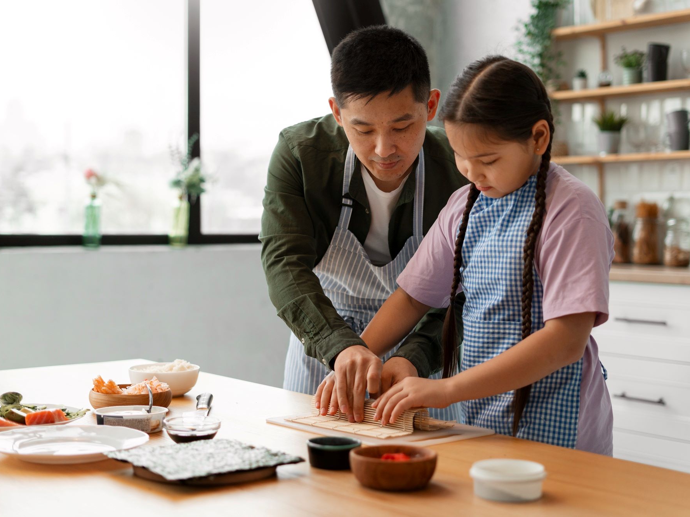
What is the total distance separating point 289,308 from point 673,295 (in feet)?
6.72

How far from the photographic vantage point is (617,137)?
377 centimetres

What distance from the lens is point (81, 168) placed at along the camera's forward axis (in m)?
3.44

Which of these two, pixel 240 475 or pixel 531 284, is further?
pixel 531 284

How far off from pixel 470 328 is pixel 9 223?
247 cm

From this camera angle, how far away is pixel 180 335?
11.6 ft

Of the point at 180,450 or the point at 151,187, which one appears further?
the point at 151,187

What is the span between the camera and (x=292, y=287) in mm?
1614

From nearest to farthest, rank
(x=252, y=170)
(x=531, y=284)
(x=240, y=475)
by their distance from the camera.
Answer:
(x=240, y=475) → (x=531, y=284) → (x=252, y=170)

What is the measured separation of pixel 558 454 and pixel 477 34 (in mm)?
3675

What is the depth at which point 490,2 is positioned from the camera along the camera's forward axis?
14.3ft

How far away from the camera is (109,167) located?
140 inches

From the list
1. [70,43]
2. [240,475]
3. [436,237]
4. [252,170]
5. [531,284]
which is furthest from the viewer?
[252,170]

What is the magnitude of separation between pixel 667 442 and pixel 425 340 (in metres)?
1.91

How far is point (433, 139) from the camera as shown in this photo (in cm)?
189

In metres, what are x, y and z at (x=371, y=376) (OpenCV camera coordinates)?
(0.05, 0.20, 1.34)

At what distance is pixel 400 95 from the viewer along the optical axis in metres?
1.52

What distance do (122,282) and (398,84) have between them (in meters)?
2.14

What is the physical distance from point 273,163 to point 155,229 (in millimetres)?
2016

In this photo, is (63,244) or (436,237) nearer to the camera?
(436,237)

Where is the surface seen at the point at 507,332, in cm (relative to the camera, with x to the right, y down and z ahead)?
(28, 13, 137)

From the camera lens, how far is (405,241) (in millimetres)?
1864

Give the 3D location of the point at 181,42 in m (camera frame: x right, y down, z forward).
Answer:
(-0.78, -1.03, 3.75)
